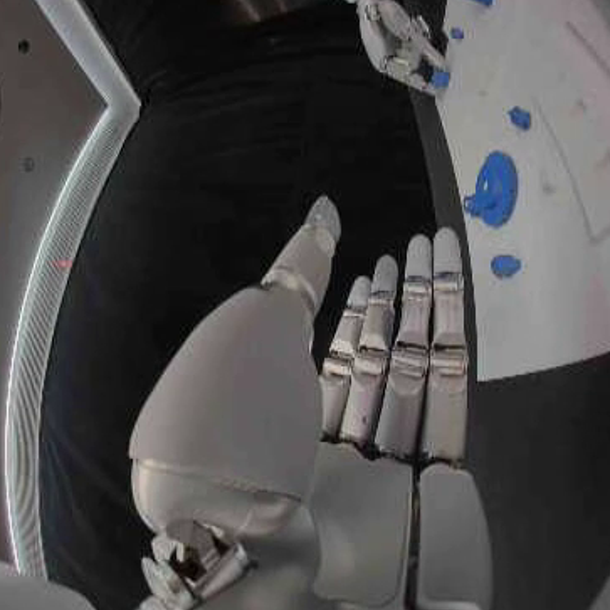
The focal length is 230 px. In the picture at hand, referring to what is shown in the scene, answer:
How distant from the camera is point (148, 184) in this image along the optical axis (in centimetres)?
104.4

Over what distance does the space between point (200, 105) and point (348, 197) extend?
1.136 metres

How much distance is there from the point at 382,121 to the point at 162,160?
3.953 ft

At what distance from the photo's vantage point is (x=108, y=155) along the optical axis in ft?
3.725

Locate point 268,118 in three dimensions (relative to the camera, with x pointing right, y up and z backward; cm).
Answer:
(-18.0, 76.4, -101.9)

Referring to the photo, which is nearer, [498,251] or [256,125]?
[498,251]

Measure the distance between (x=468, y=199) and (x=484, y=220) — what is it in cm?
3.1

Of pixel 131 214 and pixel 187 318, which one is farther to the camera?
pixel 131 214

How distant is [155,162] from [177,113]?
1.244 ft

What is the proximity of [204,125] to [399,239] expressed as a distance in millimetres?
1164

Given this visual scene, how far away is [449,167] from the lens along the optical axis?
322 millimetres

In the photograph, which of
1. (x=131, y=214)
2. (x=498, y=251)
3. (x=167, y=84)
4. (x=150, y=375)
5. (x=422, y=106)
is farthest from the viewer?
(x=167, y=84)

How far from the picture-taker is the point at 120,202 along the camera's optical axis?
1.054 meters

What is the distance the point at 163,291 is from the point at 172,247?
0.543 feet

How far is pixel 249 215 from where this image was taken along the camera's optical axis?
2.874 ft

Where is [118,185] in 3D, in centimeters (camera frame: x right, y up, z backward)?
(-120.4, 63.0, -110.8)

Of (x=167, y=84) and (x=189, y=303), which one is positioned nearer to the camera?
(x=189, y=303)

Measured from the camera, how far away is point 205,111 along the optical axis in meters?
1.132

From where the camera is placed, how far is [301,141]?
0.941 m

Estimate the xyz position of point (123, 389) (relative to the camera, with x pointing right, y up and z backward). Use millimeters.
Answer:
(-750, -281, -743)

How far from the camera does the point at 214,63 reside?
3.822 feet

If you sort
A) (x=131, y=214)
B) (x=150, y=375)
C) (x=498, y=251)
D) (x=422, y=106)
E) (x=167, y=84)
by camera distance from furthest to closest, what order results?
(x=167, y=84) → (x=131, y=214) → (x=150, y=375) → (x=422, y=106) → (x=498, y=251)

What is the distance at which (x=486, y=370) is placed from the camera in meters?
0.205
